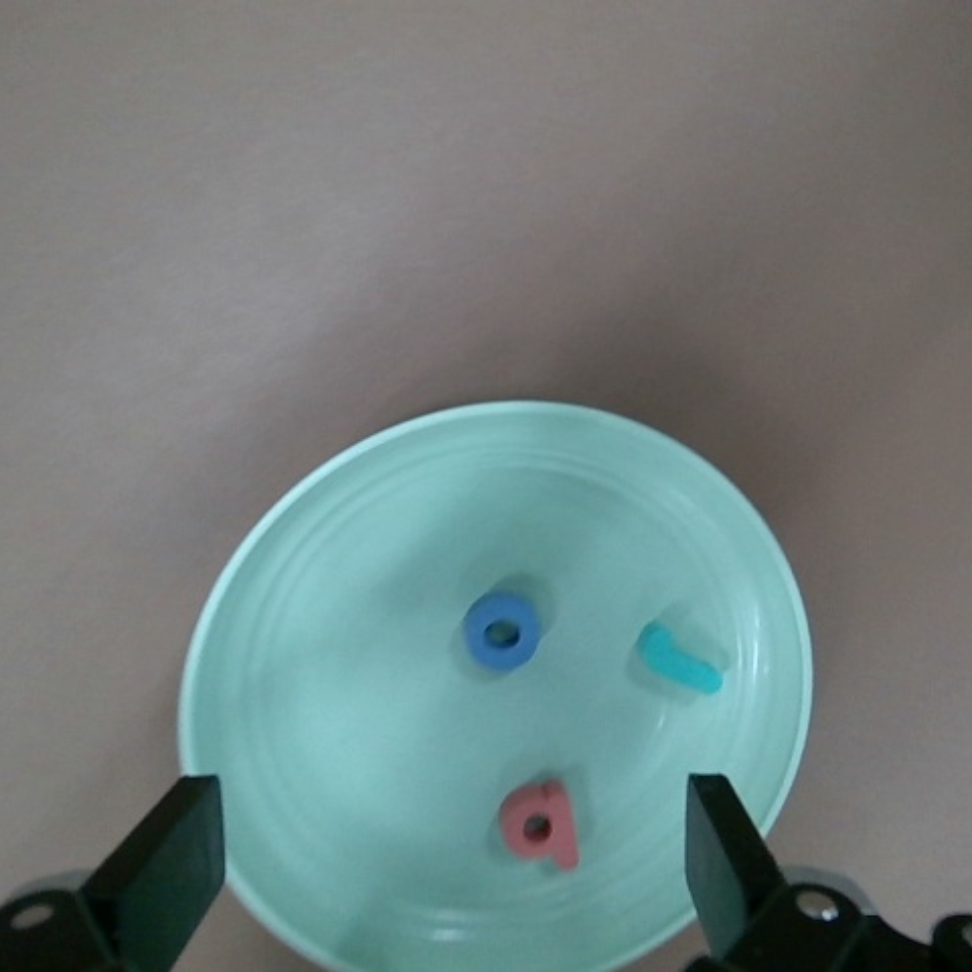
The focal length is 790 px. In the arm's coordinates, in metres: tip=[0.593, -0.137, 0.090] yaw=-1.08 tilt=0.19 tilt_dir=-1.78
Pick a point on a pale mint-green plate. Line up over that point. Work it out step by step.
Pale mint-green plate: at (367, 750)
Where the gripper would land: (433, 628)
Gap right in the image ≈ -0.023 m
Gap up in the image ≈ -0.040 m
Image right, in the arm's axes = (cos(yaw), sin(yaw)) = (cos(-1.08), sin(-1.08)) = (0.471, -0.882)
Image up, in the arm's axes = (-sin(yaw), cos(yaw)) = (0.882, 0.471)
Move = gap right × image right + gap up × image up = -0.023 × (0.471, -0.882) + (-0.040) × (0.882, 0.471) = (-0.046, 0.001) m
Target = tip + move = (0.593, -0.137) + (-0.046, 0.001) = (0.547, -0.136) m
Distance to move = √((-0.046)² + 0.001²) = 0.046 m
Lined up already (within 0.02 m)? 0.046 ≥ 0.02, so no
